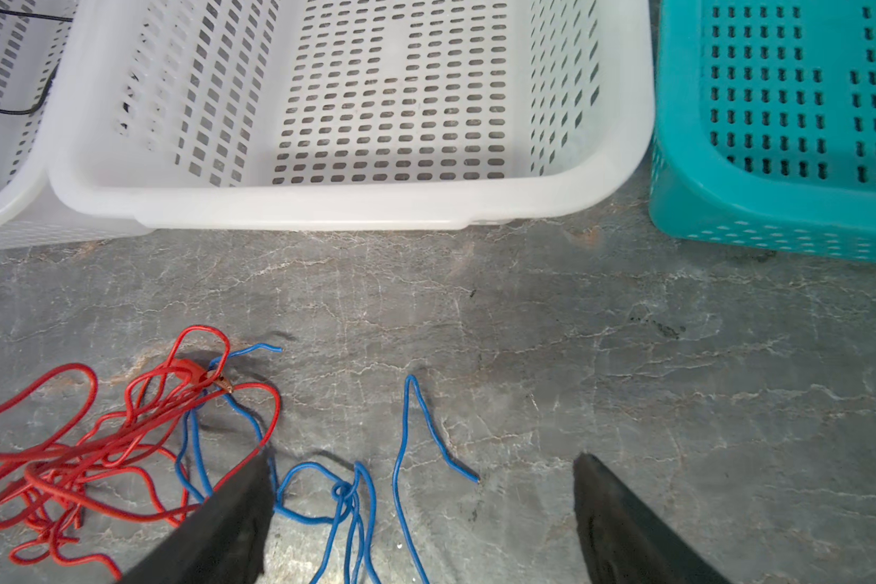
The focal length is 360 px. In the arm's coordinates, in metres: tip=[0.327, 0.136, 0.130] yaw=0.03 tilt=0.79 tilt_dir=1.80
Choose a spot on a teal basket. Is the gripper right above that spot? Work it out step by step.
Teal basket: pixel (789, 155)
Spot straight below the gripper: (457, 430)
Offset right in the picture ≈ 0.196 m
Offset up in the picture ≈ 0.140 m
Picture right, in the arm's axes = (cos(yaw), sin(yaw)) = (cos(0.03), sin(0.03)) = (1.000, 0.030)
Picture up, in the arm's axes = (-sin(yaw), cos(yaw)) = (-0.030, 1.000)
Move = offset right × picture right + offset up × picture up = 0.196 × (1.000, 0.030) + 0.140 × (-0.030, 1.000) = (0.192, 0.146) m
Target = tip + move = (0.327, 0.136) + (0.192, 0.146) = (0.519, 0.282) m
Length of the move = √(0.192² + 0.146²) = 0.241 m
Lined up (within 0.02 m)? 0.241 ≥ 0.02, so no
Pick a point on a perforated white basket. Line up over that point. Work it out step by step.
Perforated white basket: pixel (294, 95)
Spot straight below the gripper: (457, 430)
Offset right in the picture ≈ -0.120 m
Offset up in the picture ≈ 0.228 m
Picture right, in the arm's axes = (cos(yaw), sin(yaw)) = (cos(0.03), sin(0.03)) = (1.000, 0.030)
Picture up, in the arm's axes = (-sin(yaw), cos(yaw)) = (-0.030, 1.000)
Move = offset right × picture right + offset up × picture up = -0.120 × (1.000, 0.030) + 0.228 × (-0.030, 1.000) = (-0.127, 0.224) m
Target = tip + move = (0.327, 0.136) + (-0.127, 0.224) = (0.200, 0.360) m
Length of the move = √((-0.127)² + 0.224²) = 0.257 m
Lined up before the move (within 0.02 m)? 0.257 ≥ 0.02, so no
